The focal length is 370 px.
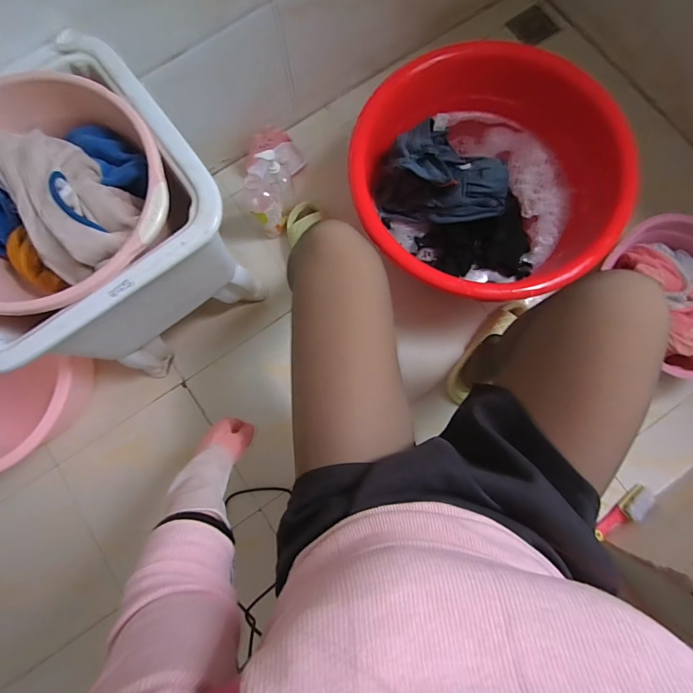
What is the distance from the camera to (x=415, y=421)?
0.873 meters

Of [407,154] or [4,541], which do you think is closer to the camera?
[407,154]

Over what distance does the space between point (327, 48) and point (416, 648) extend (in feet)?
3.606

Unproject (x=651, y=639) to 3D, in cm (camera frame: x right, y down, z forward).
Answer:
(16.8, 16.1, 20.2)

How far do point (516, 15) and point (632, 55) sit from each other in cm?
31.3

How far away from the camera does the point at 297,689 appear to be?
0.162 meters

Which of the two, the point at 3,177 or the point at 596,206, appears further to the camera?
the point at 596,206

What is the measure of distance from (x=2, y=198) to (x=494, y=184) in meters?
0.835

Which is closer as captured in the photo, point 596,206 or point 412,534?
point 412,534

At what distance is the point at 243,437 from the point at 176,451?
13.89 inches

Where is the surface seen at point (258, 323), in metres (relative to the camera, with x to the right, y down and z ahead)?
(-0.210, -0.056, 0.881)

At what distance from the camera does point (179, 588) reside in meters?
0.317

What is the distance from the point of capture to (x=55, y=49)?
1.734 feet

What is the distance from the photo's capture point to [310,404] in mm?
449

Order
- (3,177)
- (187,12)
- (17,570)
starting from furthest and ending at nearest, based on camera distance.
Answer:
(17,570) → (187,12) → (3,177)

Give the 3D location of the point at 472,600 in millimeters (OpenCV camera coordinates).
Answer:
(72, 145, 209)

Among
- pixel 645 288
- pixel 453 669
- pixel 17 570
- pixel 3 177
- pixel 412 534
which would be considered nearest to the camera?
pixel 453 669

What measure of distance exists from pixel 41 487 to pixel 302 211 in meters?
0.880

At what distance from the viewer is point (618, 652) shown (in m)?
0.192

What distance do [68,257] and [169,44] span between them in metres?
0.430

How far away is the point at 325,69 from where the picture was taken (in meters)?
0.905

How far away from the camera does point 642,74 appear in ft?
3.048

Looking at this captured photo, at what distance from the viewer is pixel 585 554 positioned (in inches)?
15.19
